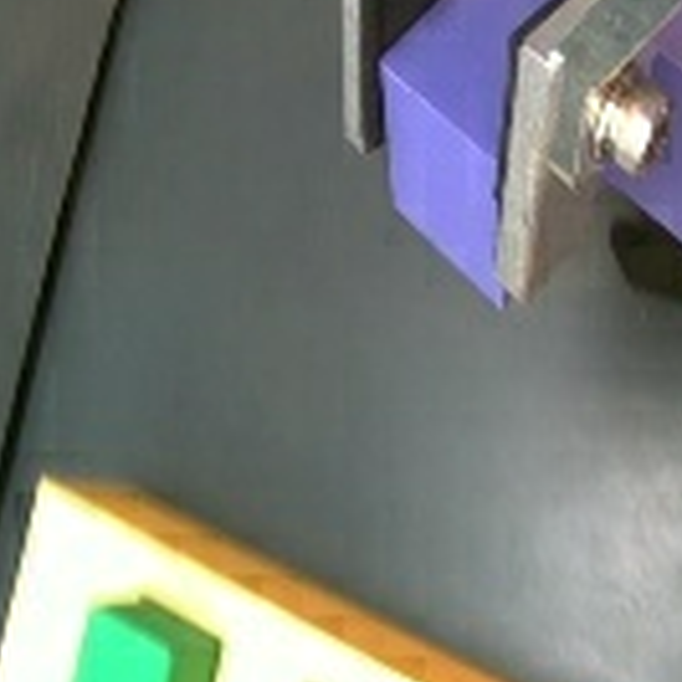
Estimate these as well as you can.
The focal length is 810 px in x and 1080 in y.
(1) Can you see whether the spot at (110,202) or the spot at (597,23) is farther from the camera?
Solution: The spot at (110,202).
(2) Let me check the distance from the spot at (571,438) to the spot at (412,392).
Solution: 6.5 cm.
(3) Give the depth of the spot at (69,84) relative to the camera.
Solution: 40.9 cm.
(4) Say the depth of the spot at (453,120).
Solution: 14.3 cm.
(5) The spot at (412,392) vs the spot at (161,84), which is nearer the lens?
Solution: The spot at (412,392).
